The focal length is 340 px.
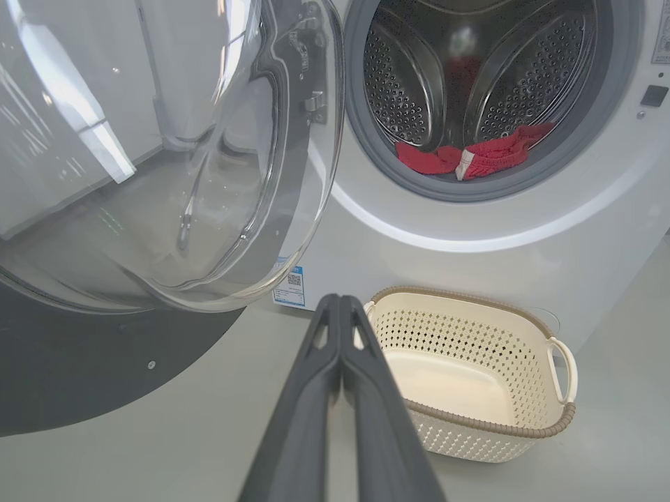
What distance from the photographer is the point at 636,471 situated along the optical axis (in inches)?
21.01

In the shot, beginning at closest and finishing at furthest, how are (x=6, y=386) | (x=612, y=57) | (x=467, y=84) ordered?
(x=6, y=386)
(x=612, y=57)
(x=467, y=84)

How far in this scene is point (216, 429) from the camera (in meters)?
0.446

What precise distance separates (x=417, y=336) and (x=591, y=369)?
413 millimetres

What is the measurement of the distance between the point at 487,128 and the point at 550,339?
46.2cm

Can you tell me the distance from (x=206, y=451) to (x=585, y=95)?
0.638m

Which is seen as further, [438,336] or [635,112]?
[438,336]

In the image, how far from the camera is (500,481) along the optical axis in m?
0.479

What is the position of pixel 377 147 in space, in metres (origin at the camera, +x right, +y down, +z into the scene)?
(0.059, -0.143, 0.479)

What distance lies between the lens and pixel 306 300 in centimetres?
66.5

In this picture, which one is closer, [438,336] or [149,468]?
[149,468]

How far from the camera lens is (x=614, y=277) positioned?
0.495 m

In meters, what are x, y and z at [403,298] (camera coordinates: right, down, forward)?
(0.120, 0.084, 0.589)

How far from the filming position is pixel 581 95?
1.324 feet

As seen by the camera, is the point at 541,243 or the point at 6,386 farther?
the point at 541,243

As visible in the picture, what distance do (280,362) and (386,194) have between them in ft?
1.041

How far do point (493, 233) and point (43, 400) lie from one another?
1.730 feet

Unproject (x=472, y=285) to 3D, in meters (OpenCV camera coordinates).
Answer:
(0.230, 0.059, 0.568)

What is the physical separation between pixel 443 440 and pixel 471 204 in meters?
0.334

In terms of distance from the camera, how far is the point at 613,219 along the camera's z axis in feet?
1.464

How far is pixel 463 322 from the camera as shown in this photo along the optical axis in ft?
1.875

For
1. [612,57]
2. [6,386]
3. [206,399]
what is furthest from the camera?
[206,399]

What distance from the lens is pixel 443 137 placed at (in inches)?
30.14
